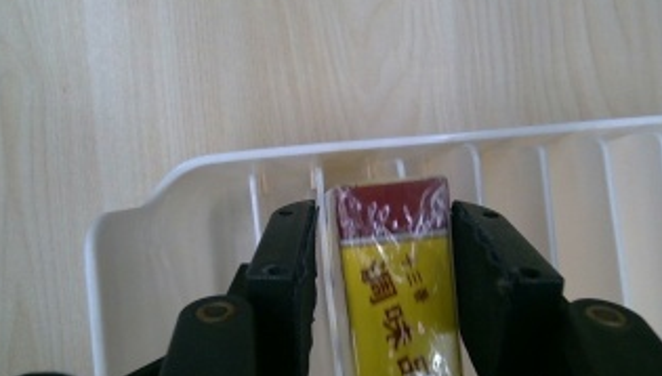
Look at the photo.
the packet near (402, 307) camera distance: 8.6 centimeters
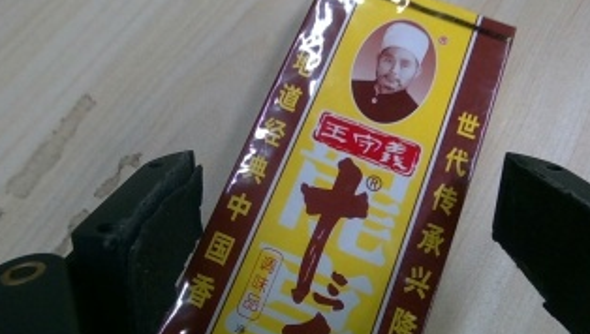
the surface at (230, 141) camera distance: 13.7 centimeters
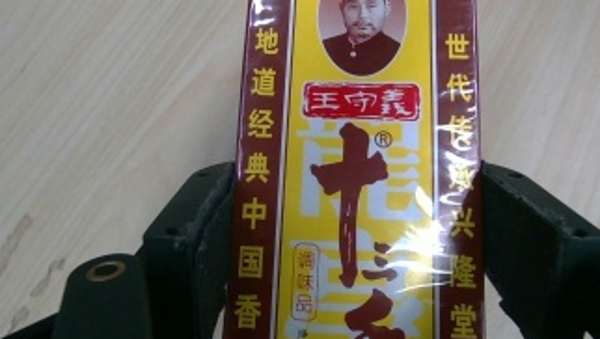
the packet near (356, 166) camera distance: 8.4 centimeters
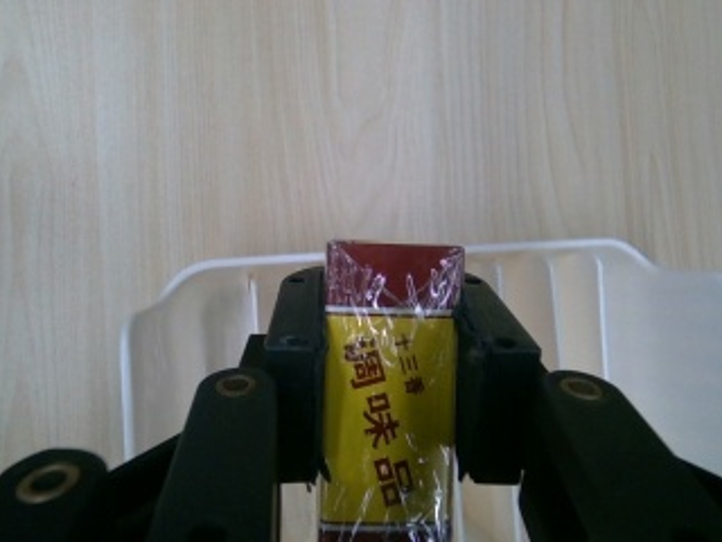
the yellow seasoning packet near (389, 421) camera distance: 8.2 centimeters
